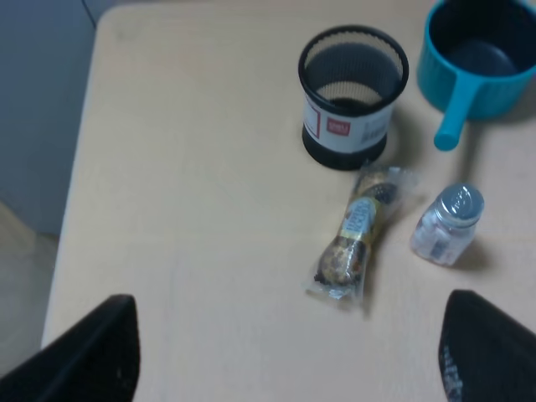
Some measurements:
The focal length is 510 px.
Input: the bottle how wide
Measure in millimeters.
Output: About 40 millimeters across.
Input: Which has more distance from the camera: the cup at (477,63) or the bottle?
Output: The cup sits farther back.
